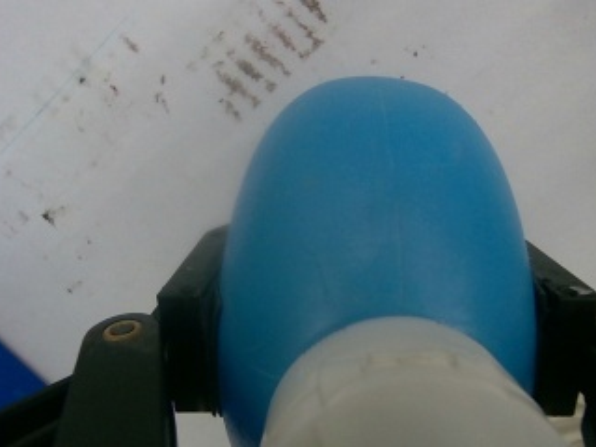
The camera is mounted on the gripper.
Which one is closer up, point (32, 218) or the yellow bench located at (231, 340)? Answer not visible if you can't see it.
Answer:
not visible
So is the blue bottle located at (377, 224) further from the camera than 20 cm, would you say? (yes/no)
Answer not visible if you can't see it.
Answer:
No.
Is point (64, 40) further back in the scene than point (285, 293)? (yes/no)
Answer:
Yes.
